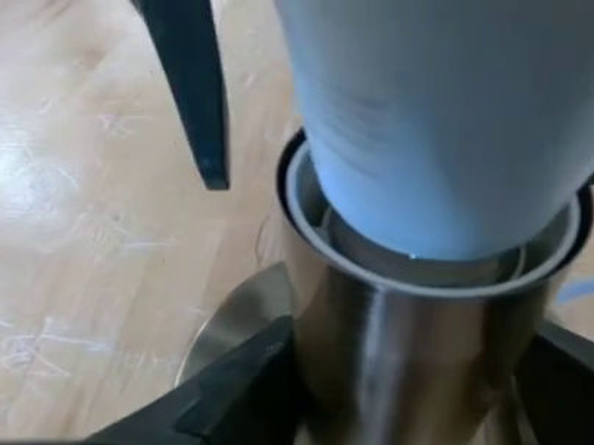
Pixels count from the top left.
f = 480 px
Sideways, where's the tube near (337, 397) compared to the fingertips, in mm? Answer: In the left-right direction, the tube near (337, 397) is displaced from the claw by 15 mm left.
